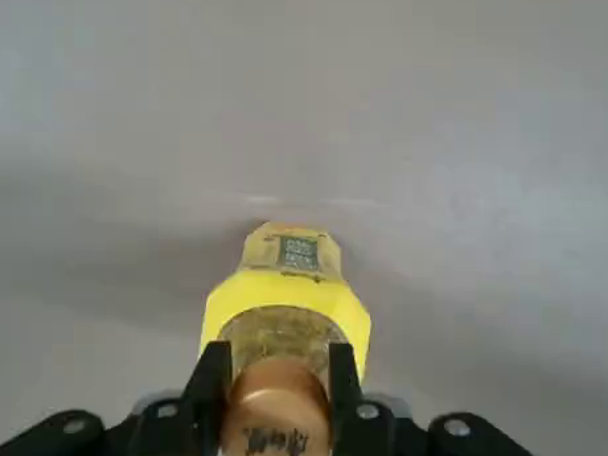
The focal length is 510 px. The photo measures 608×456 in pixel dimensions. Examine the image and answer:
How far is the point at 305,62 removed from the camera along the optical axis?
1.123 ft

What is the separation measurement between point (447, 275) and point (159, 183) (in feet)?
0.679

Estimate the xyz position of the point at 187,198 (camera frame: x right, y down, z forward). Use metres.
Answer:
(-0.078, -0.020, 0.344)

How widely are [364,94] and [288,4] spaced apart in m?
0.079

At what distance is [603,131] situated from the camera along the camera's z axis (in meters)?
0.357

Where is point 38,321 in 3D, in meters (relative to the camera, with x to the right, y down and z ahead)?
(-0.177, 0.062, 0.345)

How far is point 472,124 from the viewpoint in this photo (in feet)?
1.153

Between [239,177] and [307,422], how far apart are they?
229mm

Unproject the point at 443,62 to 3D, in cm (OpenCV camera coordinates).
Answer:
(9.6, -11.4, 34.7)

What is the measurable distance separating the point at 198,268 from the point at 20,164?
0.136 meters

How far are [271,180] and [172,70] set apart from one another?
99 mm

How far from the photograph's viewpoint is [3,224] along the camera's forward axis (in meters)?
0.339

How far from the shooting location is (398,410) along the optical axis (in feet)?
0.363

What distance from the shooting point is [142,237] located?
1.131ft

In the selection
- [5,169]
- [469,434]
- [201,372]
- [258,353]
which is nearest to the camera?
[469,434]

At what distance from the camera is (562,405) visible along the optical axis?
36.9 cm

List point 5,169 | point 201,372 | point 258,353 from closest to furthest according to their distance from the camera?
point 201,372 → point 258,353 → point 5,169

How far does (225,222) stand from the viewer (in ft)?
1.138

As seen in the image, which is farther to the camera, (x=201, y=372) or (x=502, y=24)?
(x=502, y=24)

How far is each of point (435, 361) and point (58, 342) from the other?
0.257 metres

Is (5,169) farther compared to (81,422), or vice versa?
(5,169)

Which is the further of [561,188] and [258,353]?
[561,188]

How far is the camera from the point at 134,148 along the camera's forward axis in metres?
0.340
